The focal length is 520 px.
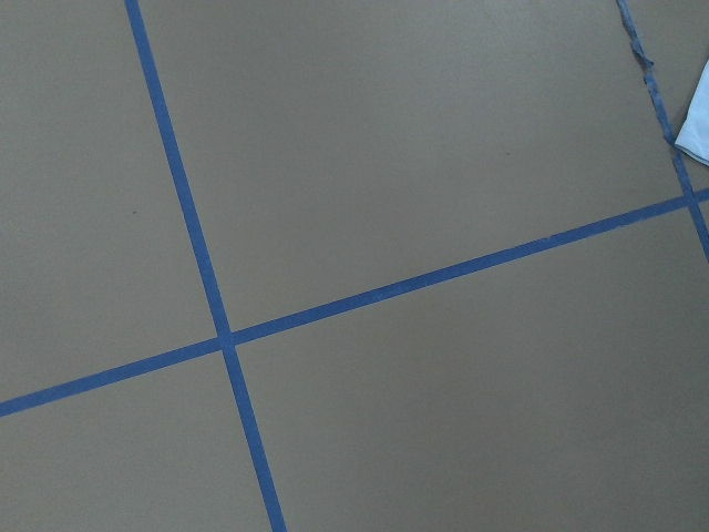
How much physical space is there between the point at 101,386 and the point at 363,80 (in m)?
0.311

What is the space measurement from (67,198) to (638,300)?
1.505 ft

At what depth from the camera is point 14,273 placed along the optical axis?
380 mm

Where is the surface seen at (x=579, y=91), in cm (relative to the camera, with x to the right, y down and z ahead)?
(19.1, -15.1, 43.7)

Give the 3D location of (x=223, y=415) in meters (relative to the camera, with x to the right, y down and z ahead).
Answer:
(-0.098, 0.109, 0.384)

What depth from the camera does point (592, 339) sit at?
41.6 cm

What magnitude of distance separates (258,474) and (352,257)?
177 mm

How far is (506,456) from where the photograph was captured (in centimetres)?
40.1

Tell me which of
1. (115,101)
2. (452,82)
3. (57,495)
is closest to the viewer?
(57,495)

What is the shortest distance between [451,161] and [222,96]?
0.190m

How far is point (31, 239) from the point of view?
0.383 meters

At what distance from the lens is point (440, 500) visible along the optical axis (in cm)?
39.2

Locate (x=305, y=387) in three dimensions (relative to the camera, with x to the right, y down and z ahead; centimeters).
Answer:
(-3.8, 9.0, 39.1)

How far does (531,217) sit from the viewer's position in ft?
1.383

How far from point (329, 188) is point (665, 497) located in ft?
1.192

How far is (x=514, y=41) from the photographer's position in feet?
1.431

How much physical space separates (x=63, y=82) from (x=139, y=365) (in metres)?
0.226

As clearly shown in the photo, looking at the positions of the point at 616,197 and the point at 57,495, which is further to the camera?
the point at 616,197

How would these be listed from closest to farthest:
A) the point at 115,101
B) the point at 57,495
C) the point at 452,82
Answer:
1. the point at 57,495
2. the point at 115,101
3. the point at 452,82

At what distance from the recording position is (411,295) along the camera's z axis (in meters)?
0.406

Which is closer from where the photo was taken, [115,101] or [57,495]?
[57,495]

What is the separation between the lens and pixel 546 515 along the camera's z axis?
399 mm

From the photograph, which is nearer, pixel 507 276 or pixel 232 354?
pixel 232 354
